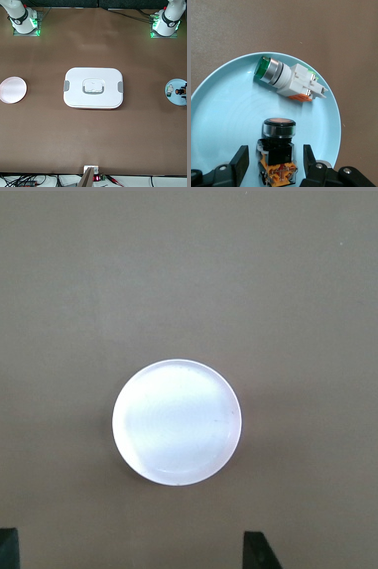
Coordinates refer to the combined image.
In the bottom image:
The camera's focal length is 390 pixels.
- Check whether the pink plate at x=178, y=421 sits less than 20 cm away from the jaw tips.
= no
